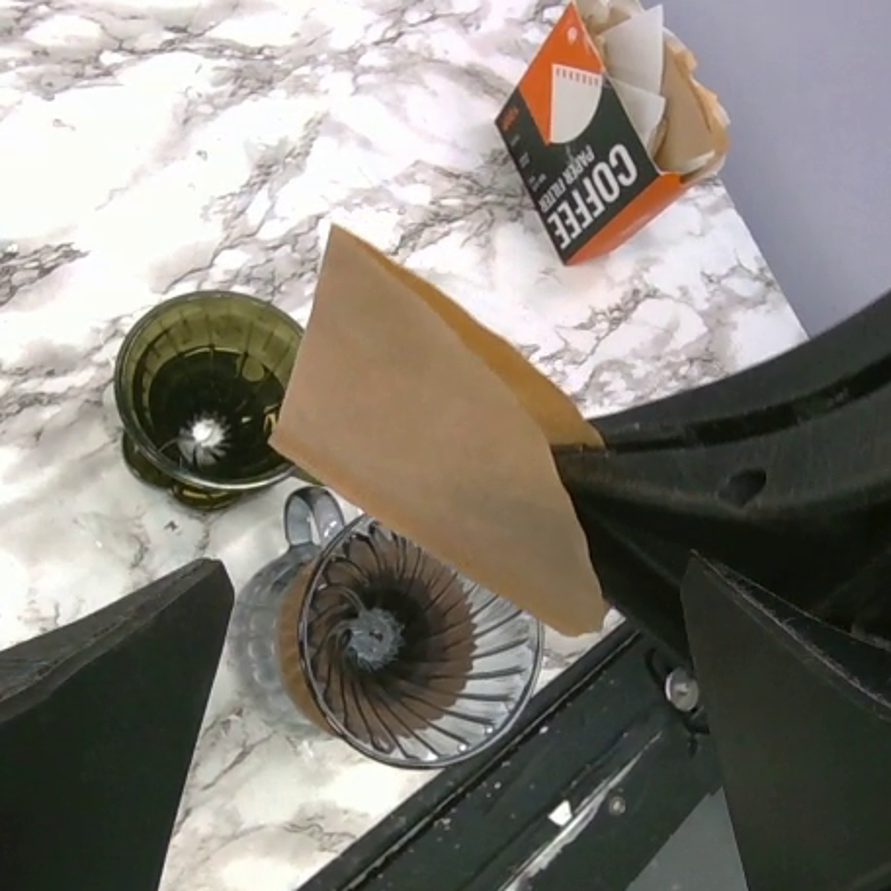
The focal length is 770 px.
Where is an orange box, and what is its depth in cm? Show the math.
Pixel: (594, 169)
Edges: (527, 68), (630, 233)
Size in the image = √((630 − 527)² + (233 − 68)²) = 195 px
Real size ≈ 14.2 cm
Depth = focal length × real size ÷ size in the image = 770 × 14.2 ÷ 195 = 56.1 cm
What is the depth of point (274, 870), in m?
0.419
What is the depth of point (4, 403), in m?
0.409
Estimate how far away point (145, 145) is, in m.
0.479
